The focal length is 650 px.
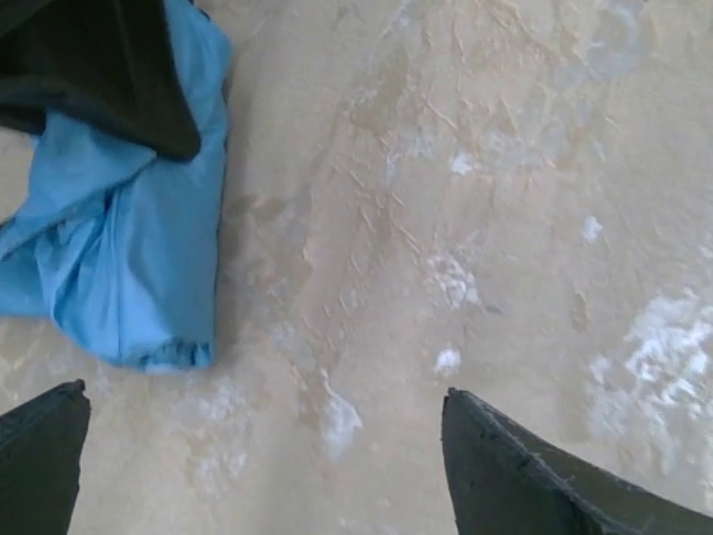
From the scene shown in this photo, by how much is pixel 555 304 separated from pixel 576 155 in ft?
0.186

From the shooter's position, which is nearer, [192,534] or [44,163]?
[44,163]

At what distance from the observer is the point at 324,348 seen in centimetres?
25.6

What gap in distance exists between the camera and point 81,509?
0.262 meters

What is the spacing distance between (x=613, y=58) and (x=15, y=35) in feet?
0.679

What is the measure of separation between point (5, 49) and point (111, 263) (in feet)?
0.278

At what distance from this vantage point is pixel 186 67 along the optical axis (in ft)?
0.799

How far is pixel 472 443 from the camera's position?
0.128 metres

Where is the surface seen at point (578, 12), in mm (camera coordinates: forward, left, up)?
(264, -85, 98)

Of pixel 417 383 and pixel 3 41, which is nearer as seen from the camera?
pixel 3 41

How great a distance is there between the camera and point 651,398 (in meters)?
0.229

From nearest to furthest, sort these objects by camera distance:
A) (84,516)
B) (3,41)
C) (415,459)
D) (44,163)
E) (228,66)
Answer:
(3,41) < (44,163) < (415,459) < (84,516) < (228,66)

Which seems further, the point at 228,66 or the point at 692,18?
the point at 228,66

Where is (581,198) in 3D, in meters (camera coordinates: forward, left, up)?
(0.248, -0.082, 0.025)

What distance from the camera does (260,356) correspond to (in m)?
0.260

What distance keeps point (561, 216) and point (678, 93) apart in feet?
0.199

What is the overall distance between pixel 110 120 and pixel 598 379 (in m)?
0.185

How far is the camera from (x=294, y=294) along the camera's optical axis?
0.863 feet

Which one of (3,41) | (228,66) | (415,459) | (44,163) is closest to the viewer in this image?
(3,41)

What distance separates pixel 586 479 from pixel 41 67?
16.0 cm

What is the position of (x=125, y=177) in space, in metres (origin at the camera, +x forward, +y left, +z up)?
(0.218, 0.079, 0.031)

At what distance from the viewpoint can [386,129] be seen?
0.270 metres

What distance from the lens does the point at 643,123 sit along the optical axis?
24.9 cm
